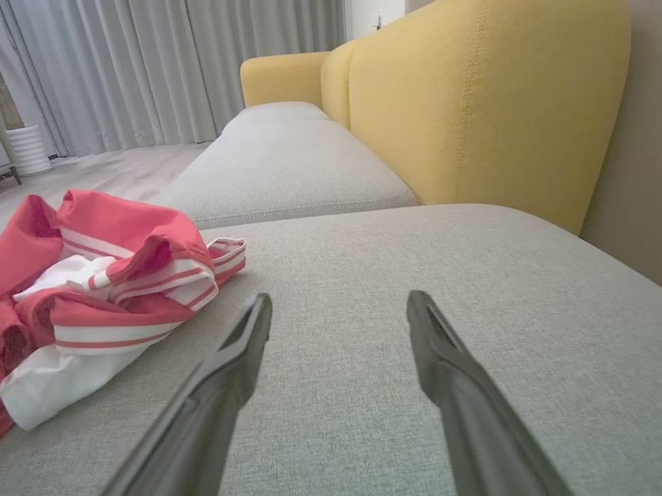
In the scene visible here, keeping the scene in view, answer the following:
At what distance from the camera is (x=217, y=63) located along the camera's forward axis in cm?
329.8

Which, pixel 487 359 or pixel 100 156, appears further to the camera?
pixel 100 156

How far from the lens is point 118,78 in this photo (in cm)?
321.8

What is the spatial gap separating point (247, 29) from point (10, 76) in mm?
2065

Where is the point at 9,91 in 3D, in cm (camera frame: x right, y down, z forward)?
(-250.4, -122.1, 264.8)

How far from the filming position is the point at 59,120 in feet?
10.82

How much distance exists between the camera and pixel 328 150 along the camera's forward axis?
93.3cm

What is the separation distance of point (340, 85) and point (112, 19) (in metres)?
2.66

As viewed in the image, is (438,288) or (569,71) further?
(569,71)

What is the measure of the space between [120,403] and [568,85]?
2.323 ft

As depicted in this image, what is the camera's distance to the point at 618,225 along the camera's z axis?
0.61 m

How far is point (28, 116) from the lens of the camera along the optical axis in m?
3.03

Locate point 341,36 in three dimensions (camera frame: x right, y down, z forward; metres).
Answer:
(0.102, -1.987, 3.339)

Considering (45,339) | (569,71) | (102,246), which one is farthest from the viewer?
(569,71)

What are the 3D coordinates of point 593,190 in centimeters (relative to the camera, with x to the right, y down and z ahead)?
(50.4, -11.1, 64.7)

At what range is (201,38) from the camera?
320.0 centimetres

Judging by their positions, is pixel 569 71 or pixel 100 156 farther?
pixel 100 156

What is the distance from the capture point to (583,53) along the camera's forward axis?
527mm

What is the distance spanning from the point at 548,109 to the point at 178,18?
354.3cm

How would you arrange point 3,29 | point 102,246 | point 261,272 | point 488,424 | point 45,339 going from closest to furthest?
point 488,424
point 45,339
point 102,246
point 261,272
point 3,29

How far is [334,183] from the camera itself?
0.69 metres

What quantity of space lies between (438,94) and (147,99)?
11.562ft

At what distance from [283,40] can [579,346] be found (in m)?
3.72
